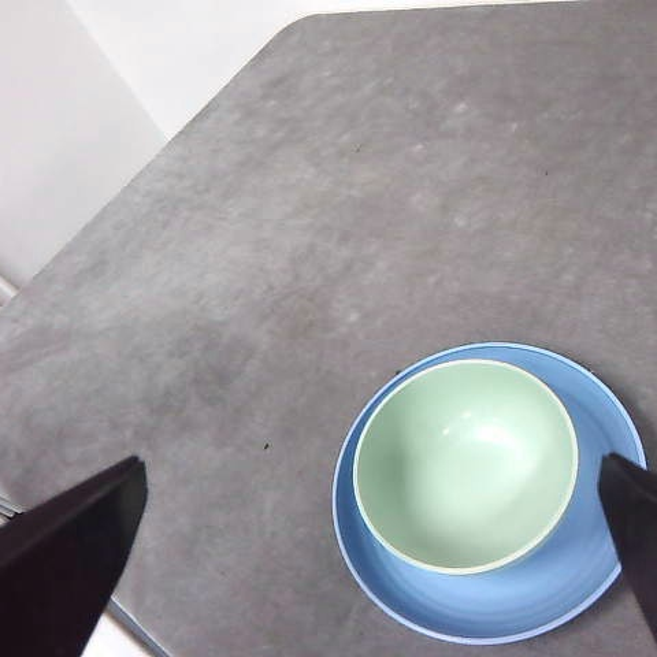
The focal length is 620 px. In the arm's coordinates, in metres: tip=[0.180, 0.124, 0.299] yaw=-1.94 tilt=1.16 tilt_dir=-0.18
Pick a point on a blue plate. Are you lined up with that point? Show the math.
Blue plate: pixel (518, 601)
Where the gripper would land if lowered vertically: below the picture
Error right in the picture ≈ -0.023 m
Error up in the picture ≈ 0.067 m
Picture right, in the arm's axes = (cos(yaw), sin(yaw)) = (cos(-1.94), sin(-1.94)) = (-0.361, -0.933)
Picture up, in the arm's axes = (-sin(yaw), cos(yaw)) = (0.933, -0.361)
Move = error right · picture right + error up · picture up = -0.023 · (-0.361, -0.933) + 0.067 · (0.933, -0.361) = (0.071, -0.003) m
Target = tip + move = (0.180, 0.124) + (0.071, -0.003) = (0.251, 0.121) m
Length of the move = √(0.071² + (-0.003)²) = 0.071 m
Lined up (within 0.02 m)? 0.071 ≥ 0.02, so no
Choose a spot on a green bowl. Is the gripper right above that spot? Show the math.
Green bowl: pixel (466, 464)
Where the gripper would land if lowered vertically: below the picture
Error right in the picture ≈ -0.042 m
Error up in the picture ≈ 0.158 m
Picture right, in the arm's axes = (cos(yaw), sin(yaw)) = (cos(-1.94), sin(-1.94)) = (-0.361, -0.933)
Picture up, in the arm's axes = (-sin(yaw), cos(yaw)) = (0.933, -0.361)
Move = error right · picture right + error up · picture up = -0.042 · (-0.361, -0.933) + 0.158 · (0.933, -0.361) = (0.163, -0.018) m
Target = tip + move = (0.180, 0.124) + (0.163, -0.018) = (0.343, 0.106) m
Length of the move = √(0.163² + (-0.018)²) = 0.164 m
Lined up (within 0.02 m)? 0.164 ≥ 0.02, so no
